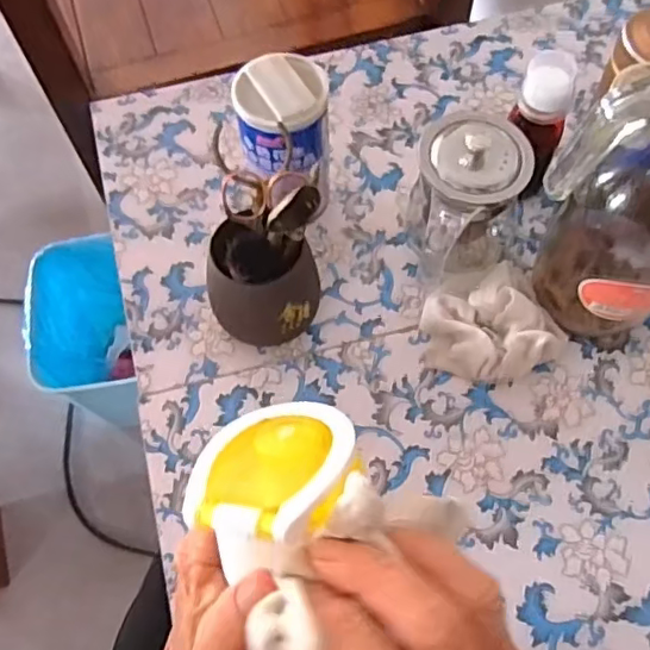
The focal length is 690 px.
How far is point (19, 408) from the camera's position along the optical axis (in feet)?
3.756

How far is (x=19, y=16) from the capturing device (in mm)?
672

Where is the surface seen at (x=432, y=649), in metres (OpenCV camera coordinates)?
(0.033, 0.099, 0.210)

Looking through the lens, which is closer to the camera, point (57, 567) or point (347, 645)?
point (347, 645)

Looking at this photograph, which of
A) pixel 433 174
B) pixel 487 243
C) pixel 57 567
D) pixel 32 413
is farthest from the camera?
pixel 32 413

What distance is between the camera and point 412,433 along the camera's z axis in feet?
1.599

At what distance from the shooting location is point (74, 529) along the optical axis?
979 mm

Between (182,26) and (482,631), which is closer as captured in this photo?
(482,631)

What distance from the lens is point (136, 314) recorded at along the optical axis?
0.529 meters

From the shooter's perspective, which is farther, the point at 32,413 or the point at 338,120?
the point at 32,413

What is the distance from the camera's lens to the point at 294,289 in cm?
48.5

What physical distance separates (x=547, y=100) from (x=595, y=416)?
0.732ft

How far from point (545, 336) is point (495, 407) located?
0.205 feet

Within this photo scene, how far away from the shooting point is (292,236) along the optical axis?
449 millimetres

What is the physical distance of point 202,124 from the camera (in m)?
0.615

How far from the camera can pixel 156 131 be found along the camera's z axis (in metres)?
0.613

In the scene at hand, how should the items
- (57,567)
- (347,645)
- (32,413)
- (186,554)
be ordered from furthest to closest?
(32,413), (57,567), (186,554), (347,645)

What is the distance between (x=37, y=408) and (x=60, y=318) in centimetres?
27.4

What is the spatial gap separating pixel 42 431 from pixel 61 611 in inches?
11.75

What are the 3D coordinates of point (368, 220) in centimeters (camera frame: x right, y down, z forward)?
(3.6, -8.5, 56.7)

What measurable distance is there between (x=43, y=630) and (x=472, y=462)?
2.454ft

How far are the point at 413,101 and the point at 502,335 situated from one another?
0.250 m

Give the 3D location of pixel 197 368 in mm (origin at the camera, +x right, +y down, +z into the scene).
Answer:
(-95, 32, 512)
